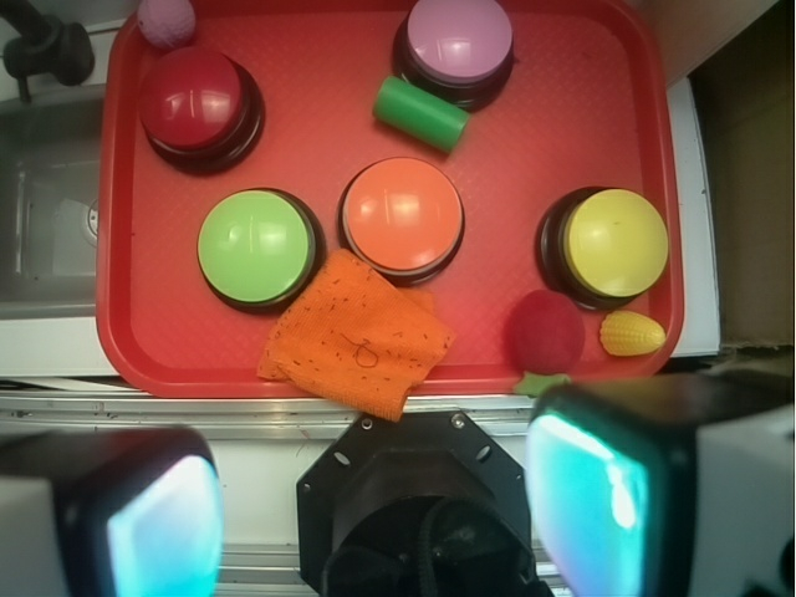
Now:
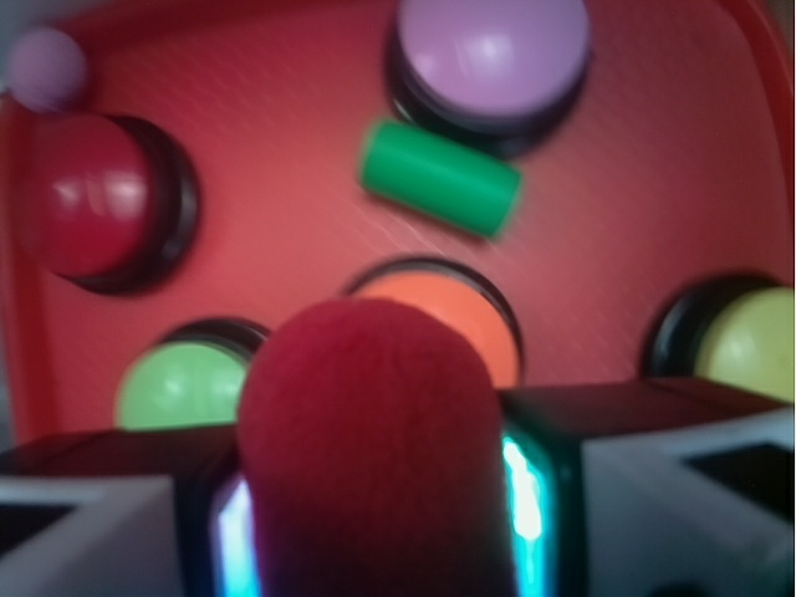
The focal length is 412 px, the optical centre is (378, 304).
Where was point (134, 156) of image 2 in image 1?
[235, 77]
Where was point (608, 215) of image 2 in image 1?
[520, 153]
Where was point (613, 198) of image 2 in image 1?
[524, 143]
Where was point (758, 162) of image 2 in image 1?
[616, 130]
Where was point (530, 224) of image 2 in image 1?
[473, 153]
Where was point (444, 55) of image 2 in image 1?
[430, 43]
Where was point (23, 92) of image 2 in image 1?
[150, 25]
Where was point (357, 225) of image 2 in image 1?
[367, 144]
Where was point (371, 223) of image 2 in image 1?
[376, 143]
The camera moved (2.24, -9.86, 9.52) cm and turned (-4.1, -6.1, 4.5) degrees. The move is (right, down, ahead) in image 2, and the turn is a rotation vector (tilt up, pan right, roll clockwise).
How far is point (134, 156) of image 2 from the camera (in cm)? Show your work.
In image 1: (235, 77)
Lens distortion: too large to triangulate
Depth by eye: about 16.3 cm
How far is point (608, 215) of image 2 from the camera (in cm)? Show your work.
In image 1: (520, 153)
Lens distortion: small
With the camera's turn undone = (520, 153) rotated by (4.1, 6.1, -4.5) degrees = (562, 98)
Parallax in y = 98 - 215 = -117 px
Pixels from centre = 98 - 304 = -206 px
Depth = (focal length * move down - pixels from centre * move ahead) / parallax = (412 * (-9.86) - (-206) * 9.52) / (-117) = (-4062.32 - (-1961.12)) / (-117) = -2101.2 / (-117) = 18.0 cm
